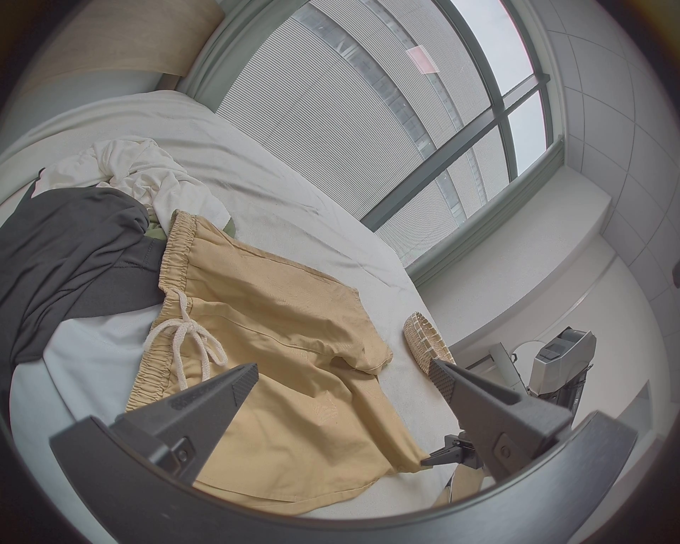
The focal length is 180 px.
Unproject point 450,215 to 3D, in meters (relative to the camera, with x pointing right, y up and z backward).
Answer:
(1.049, 0.528, -1.515)

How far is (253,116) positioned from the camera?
0.788 meters

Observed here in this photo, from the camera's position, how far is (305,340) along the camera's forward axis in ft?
0.786

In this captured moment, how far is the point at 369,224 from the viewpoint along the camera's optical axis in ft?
4.772

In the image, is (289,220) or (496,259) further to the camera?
(496,259)

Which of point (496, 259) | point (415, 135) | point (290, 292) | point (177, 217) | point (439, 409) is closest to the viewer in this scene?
point (177, 217)

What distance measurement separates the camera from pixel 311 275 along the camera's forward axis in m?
0.430

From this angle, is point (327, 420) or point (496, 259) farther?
point (496, 259)

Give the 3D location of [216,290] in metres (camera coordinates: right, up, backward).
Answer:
(-0.135, -0.021, -0.179)

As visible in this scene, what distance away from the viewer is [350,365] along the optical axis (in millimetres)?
284

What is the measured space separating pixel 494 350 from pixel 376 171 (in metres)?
2.195

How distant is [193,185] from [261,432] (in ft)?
1.286

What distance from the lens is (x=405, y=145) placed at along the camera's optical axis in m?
1.117

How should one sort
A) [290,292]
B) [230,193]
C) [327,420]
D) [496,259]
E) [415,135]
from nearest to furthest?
[327,420]
[290,292]
[230,193]
[415,135]
[496,259]

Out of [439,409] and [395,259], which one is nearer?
[439,409]

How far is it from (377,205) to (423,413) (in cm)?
140.9

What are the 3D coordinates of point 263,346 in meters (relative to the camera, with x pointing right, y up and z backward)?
(-0.089, -0.088, -0.198)

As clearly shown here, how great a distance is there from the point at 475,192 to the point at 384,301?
5.088ft

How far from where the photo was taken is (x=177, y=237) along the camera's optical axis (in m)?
0.164

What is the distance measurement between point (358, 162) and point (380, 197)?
351 mm

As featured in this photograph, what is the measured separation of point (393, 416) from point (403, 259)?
166.8cm

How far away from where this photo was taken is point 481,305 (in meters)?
1.517

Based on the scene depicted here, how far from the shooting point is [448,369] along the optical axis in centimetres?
7.5
